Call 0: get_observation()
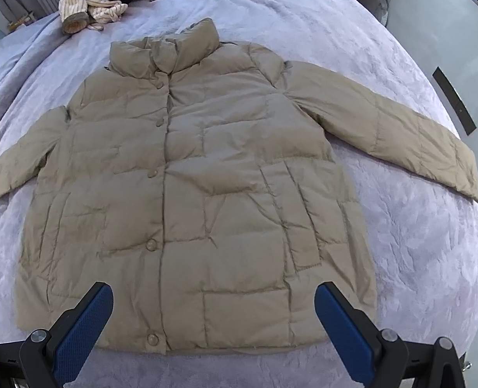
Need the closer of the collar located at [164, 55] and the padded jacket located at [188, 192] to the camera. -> The padded jacket.
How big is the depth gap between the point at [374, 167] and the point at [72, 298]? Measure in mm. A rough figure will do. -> About 106 mm.
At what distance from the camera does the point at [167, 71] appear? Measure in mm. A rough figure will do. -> About 418 mm.
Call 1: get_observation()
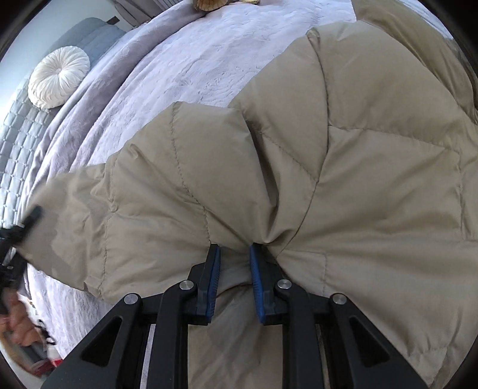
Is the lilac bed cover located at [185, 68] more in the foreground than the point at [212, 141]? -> No.
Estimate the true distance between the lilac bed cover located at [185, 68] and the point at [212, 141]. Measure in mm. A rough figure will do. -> About 226 mm.
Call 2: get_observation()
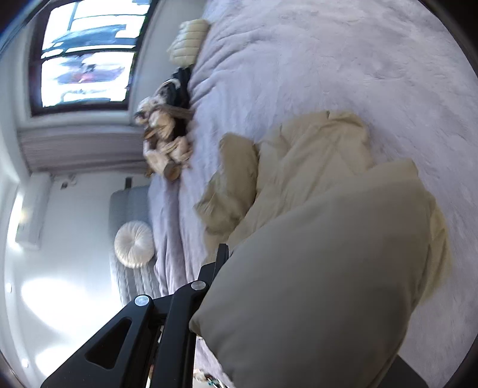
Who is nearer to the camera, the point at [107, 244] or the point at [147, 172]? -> The point at [107, 244].
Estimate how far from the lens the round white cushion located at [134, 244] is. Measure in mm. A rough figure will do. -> About 1245 mm.
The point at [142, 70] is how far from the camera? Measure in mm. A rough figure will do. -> About 1099 mm.
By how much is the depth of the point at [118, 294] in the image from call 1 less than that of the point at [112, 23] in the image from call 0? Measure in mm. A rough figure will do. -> 454 mm.
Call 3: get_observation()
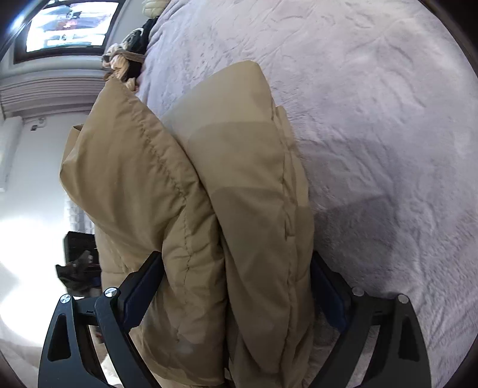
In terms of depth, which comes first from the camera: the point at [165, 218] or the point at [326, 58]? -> The point at [326, 58].
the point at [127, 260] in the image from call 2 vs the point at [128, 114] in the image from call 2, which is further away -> The point at [128, 114] in the image from call 2.
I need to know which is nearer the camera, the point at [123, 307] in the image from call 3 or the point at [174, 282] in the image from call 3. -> The point at [123, 307] in the image from call 3.
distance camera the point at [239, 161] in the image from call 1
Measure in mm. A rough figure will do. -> About 105 mm.
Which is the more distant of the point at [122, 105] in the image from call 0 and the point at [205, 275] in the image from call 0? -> The point at [122, 105] in the image from call 0.
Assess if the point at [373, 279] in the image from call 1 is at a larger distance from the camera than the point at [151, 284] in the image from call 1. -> No.
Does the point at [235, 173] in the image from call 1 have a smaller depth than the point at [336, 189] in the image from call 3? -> No.
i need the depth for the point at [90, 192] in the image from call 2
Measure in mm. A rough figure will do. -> About 1546 mm.
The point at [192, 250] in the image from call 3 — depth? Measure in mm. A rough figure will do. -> About 87 mm.
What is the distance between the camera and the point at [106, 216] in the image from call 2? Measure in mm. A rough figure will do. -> About 1542 mm.
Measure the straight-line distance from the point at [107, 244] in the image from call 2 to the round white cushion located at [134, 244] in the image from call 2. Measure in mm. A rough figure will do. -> About 485 mm.
